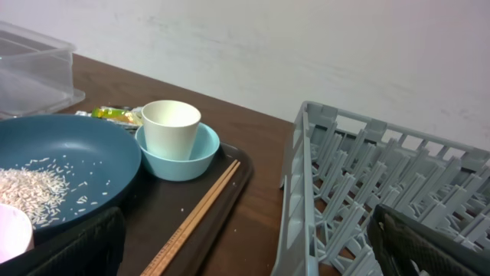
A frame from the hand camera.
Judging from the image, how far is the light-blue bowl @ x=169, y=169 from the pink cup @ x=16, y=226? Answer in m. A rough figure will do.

About 0.18 meters.

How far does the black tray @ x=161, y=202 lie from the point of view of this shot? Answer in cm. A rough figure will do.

About 31 centimeters.

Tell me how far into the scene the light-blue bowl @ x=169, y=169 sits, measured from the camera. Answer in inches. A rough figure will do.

About 13 inches.

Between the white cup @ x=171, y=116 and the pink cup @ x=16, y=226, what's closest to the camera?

The pink cup.

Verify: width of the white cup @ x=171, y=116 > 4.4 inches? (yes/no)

No.

